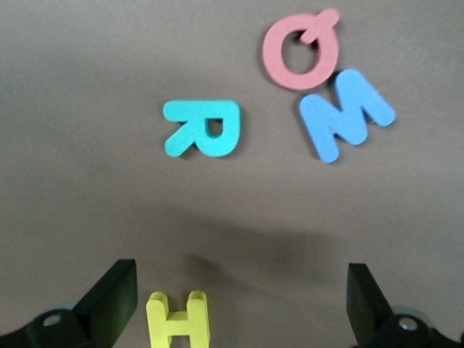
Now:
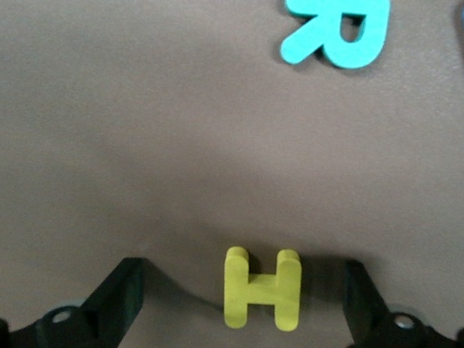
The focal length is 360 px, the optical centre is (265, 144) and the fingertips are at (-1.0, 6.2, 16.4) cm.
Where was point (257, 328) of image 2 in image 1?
out of view
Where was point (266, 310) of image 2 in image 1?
[183, 340]
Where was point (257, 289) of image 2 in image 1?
[174, 324]
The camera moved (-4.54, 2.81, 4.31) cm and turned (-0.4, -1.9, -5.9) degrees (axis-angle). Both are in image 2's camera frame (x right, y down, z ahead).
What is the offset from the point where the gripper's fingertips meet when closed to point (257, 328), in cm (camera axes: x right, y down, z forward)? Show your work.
Same point in image 1: out of view, so can't triangulate
Depth ≈ 14.8 cm
Right of the camera = (x − centre x) × depth ÷ focal length = (257 − 265) × 14.8 ÷ 360 = -0.3 cm
Down from the camera = (y − centre y) × depth ÷ focal length = (328 − 144) × 14.8 ÷ 360 = 7.6 cm
Offset = (right, down, depth) − fingertips = (-0.3, 7.6, 14.8) − (-1.0, 6.2, 16.4) = (0.7, 1.4, -1.6) cm
If I closed now, would that point be between the fingertips? maybe
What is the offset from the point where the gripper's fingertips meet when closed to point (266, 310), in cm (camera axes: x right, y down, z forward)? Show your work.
Same point in image 1: (183, 340)
Lens distortion: small
With the camera's turn undone = (183, 340) rotated by (0.4, 1.9, 5.9) degrees = (176, 327)
Shift in x = 176 − 266 = -90 px
Pixels from centre = 176 − 265 = -89 px
Depth = (focal length × move right − pixels from centre × move ahead) ÷ shift = (360 × (-4.54) − (-89) × 4.31) ÷ (-90) = (-1634.4 − (-383.59)) ÷ (-90) = -1250.81 ÷ (-90) = 13.9 cm
Right of the camera = (x − centre x) × depth ÷ focal length = (266 − 265) × 13.9 ÷ 360 = 0.0 cm
Down from the camera = (y − centre y) × depth ÷ focal length = (310 − 144) × 13.9 ÷ 360 = 6.4 cm
Offset = (right, down, depth) − fingertips = (0.0, 6.4, 13.9) − (-1.0, 6.2, 16.4) = (1.0, 0.2, -2.5) cm
If I closed now, would that point be between the fingertips? maybe
